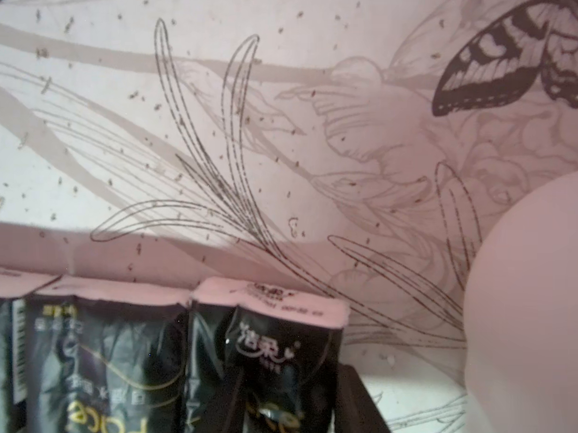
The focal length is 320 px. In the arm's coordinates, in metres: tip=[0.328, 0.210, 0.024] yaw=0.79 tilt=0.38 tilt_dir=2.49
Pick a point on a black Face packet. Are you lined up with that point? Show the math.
Black Face packet: pixel (280, 338)
Going straight down, the gripper lands at: (291, 385)
Gap right in the image ≈ -0.003 m
Gap up in the image ≈ 0.018 m
Image right, in the arm's axes = (cos(yaw), sin(yaw)) = (cos(0.79), sin(0.79)) = (0.704, 0.710)
Image up, in the arm's axes = (-sin(yaw), cos(yaw)) = (-0.710, 0.704)
Move = gap right * image right + gap up * image up = -0.003 * (0.704, 0.710) + 0.018 * (-0.710, 0.704) = (-0.015, 0.011) m
Goal = tip + move = (0.328, 0.210) + (-0.015, 0.011) = (0.313, 0.221) m
Length of the move = sqrt((-0.015)^2 + 0.011^2) = 0.019 m
Lined up (within 0.02 m)? 0.019 < 0.02, so yes
